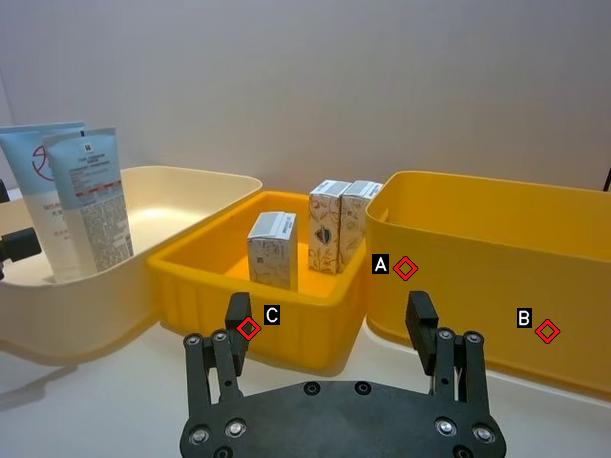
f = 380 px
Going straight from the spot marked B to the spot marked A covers 0.115 meters.
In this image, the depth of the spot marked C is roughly 0.161 meters.
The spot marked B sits 0.282 meters from the camera.
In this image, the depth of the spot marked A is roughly 0.308 meters.
